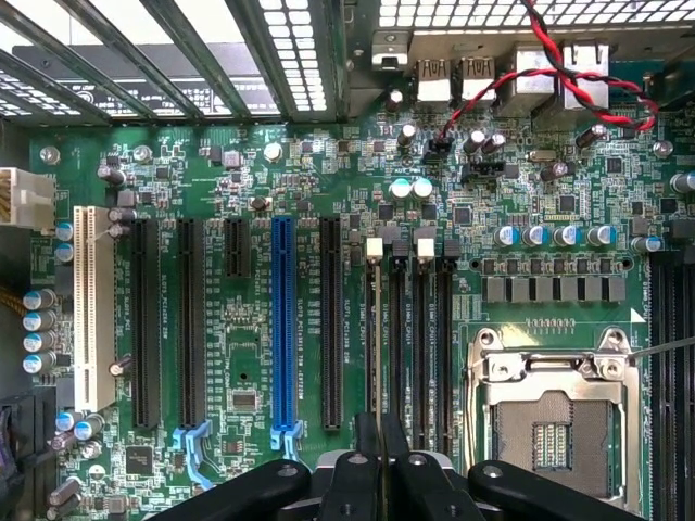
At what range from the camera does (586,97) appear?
87mm

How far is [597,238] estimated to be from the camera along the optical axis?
0.180 metres

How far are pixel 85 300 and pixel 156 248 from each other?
0.036m

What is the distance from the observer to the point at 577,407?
7.26 inches

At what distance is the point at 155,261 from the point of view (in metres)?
0.188

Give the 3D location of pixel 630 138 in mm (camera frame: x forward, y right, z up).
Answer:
(186, 125, 56)

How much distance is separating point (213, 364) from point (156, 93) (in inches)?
4.85

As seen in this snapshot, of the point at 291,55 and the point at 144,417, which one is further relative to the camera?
the point at 144,417

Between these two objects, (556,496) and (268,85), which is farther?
(268,85)

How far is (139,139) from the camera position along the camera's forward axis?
0.623 ft

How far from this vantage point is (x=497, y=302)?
188mm

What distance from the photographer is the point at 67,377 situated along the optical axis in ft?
0.621

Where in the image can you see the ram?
(378, 357)

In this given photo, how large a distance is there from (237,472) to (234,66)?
0.596ft

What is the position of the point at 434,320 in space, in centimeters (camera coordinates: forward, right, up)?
(18.7, 3.9, -2.4)

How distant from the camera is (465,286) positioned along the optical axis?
7.40 inches

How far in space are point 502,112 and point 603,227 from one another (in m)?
0.065

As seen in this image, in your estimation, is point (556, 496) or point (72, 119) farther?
point (72, 119)
